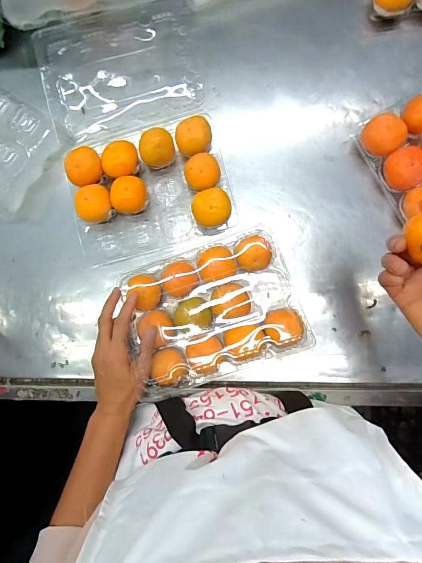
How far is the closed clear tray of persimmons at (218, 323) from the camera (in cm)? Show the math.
Endpoints: (132, 339), (292, 283)
Physical span ≈ 21.9 cm
Apparent span = √((292 - 132)² + (339 - 283)²) = 170 px
Focal length ≈ 340 px
Distance from the camera = focal length × physical span / apparent span = 340 × 21.9 / 170 = 43.8 cm
